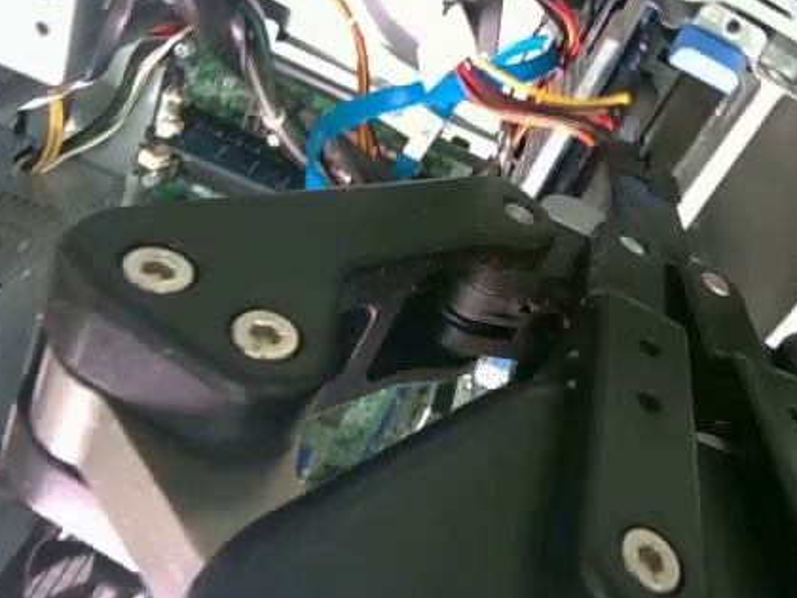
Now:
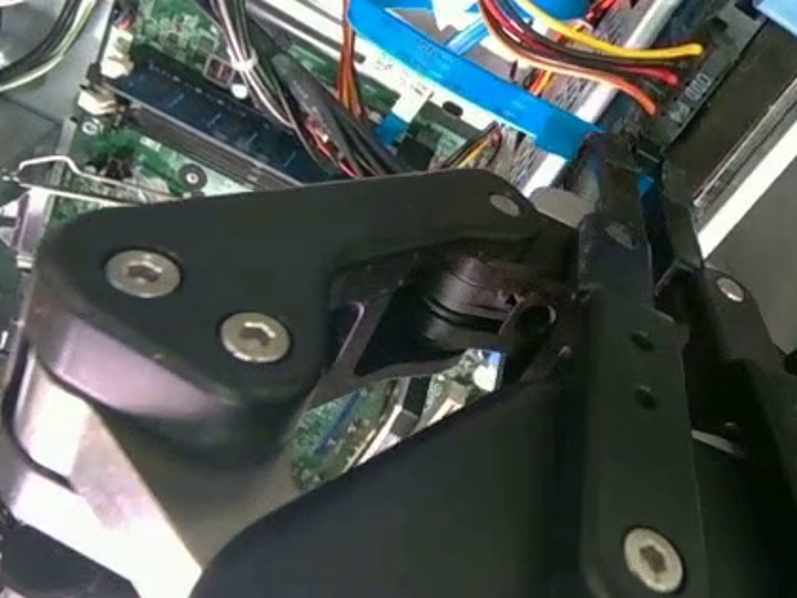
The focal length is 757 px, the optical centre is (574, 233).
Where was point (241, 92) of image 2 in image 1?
[275, 141]
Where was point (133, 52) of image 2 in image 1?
[183, 113]
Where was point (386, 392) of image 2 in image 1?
[417, 400]
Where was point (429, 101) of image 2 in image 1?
[439, 137]
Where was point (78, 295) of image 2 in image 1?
on the gripper
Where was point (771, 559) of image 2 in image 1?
on the gripper
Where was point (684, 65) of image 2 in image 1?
[617, 112]
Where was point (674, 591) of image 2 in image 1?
on the gripper
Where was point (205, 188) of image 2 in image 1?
hidden
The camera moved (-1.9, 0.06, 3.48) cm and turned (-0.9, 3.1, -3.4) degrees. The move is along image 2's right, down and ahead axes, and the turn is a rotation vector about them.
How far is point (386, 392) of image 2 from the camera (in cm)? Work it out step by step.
Same point in image 1: (417, 400)
Lens distortion: small
Without the rotation = (417, 400) rotated by (0.9, -3.1, 3.4) degrees = (365, 379)
Disparity in x = 365 − 386 = -21 px
Pixels from centre = 365 − 574 = -209 px
Depth = (focal length × move right − pixels from centre × move ahead) / disparity = (757 × (-1.9) − (-209) × 3.48) / (-21) = (-1438.3 − (-727.32)) / (-21) = -710.98 / (-21) = 33.9 cm
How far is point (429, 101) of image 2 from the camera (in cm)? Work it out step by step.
Same point in image 1: (439, 137)
Lens distortion: small
Without the rotation = (439, 137) rotated by (0.9, -3.1, 3.4) degrees = (402, 115)
Disparity in x = 402 − 429 = -27 px
Pixels from centre = 402 − 574 = -172 px
Depth = (focal length × move right − pixels from centre × move ahead) / disparity = (757 × (-1.9) − (-172) × 3.48) / (-27) = (-1438.3 − (-598.56)) / (-27) = -839.74 / (-27) = 31.1 cm
